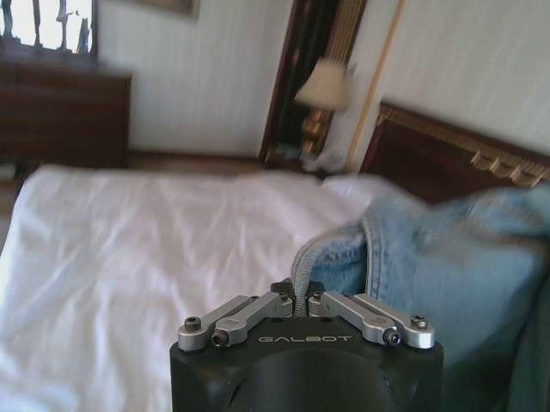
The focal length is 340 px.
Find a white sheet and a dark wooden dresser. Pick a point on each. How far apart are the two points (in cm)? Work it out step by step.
White sheet: pixel (113, 255), depth ≈ 109.8 cm
Dark wooden dresser: pixel (64, 109), depth ≈ 269.0 cm
Offset in the image plane ≈ 151.3 cm
Depth offset = 269.0 − 109.8 = 159.2 cm
Distance = √(offset in the image plane² + depth offset²) = √(151.3² + 159.2²) = 219.6 cm
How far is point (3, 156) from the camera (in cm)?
265.6
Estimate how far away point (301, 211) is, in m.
1.654
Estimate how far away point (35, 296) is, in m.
0.876
